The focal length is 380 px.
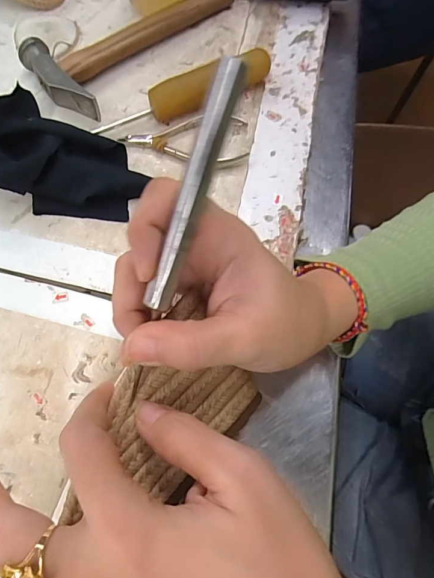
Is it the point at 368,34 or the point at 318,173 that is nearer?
the point at 318,173

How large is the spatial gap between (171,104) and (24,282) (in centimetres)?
18.0

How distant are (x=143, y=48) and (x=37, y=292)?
0.239 m

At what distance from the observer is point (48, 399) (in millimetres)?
221

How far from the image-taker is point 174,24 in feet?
1.093

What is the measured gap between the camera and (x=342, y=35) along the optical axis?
0.385 meters

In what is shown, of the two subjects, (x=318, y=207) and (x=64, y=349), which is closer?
(x=64, y=349)

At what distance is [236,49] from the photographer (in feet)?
1.138

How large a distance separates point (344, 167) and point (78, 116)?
22.7cm

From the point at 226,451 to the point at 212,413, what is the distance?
0.052m

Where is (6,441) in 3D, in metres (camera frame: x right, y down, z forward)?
(-0.126, 0.091, 0.209)

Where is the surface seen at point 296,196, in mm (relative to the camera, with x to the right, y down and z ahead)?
(57, -70, 294)

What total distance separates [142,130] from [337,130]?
6.66 inches

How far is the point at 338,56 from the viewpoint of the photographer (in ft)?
1.225

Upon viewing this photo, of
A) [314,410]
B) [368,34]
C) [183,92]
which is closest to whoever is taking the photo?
[314,410]

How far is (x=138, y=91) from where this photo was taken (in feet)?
1.037

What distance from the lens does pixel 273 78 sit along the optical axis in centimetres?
33.5

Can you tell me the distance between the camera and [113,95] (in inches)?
12.19

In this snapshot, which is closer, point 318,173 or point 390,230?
point 390,230

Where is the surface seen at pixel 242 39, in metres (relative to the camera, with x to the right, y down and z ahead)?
(0.022, -0.231, 0.348)

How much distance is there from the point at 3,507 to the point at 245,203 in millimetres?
235

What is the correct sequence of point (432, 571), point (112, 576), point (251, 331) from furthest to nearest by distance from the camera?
point (432, 571)
point (251, 331)
point (112, 576)

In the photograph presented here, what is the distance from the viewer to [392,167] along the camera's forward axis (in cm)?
94.4
